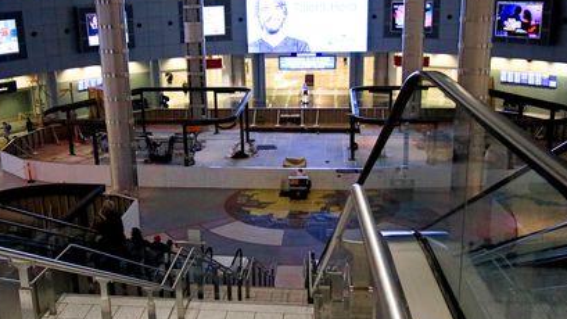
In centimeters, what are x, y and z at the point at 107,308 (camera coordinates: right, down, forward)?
(-139, 118, 511)

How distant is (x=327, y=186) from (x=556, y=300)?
1603cm

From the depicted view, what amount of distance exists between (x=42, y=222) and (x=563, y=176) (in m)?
11.1

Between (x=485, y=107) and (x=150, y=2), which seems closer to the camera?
(x=485, y=107)

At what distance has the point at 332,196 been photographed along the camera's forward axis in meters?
17.8

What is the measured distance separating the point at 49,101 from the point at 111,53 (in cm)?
1308

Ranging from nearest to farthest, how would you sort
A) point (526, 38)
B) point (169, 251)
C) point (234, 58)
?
1. point (169, 251)
2. point (526, 38)
3. point (234, 58)

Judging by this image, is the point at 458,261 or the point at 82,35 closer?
the point at 458,261

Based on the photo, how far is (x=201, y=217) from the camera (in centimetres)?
1637

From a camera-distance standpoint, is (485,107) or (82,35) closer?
(485,107)

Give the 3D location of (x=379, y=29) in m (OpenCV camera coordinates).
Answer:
(4.07, -5.54, 28.03)

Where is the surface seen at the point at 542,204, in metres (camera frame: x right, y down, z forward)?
(0.94, 0.16, 2.41)

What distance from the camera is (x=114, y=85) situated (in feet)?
52.1

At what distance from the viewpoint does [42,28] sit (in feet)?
83.5

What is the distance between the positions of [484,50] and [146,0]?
17641 mm

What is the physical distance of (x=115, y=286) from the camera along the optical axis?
358 inches

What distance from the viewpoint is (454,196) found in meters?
3.32

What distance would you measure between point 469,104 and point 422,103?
3257mm

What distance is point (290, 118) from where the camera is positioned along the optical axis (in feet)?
81.2

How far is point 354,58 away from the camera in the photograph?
30.2m

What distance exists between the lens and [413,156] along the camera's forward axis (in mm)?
4653

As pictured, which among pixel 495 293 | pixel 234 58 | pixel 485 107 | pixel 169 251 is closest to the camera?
pixel 485 107

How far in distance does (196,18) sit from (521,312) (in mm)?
20592
